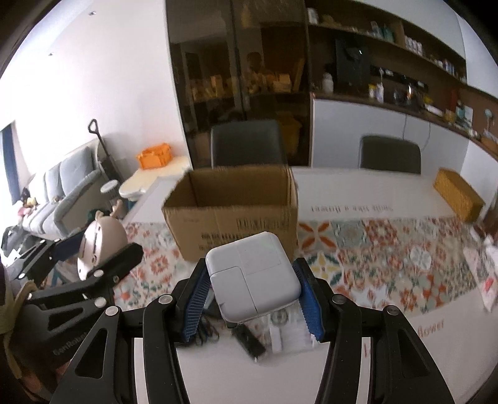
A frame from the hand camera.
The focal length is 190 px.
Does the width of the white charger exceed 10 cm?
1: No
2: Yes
1
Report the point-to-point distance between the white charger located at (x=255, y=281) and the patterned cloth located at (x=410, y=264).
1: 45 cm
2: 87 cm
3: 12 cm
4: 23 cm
1
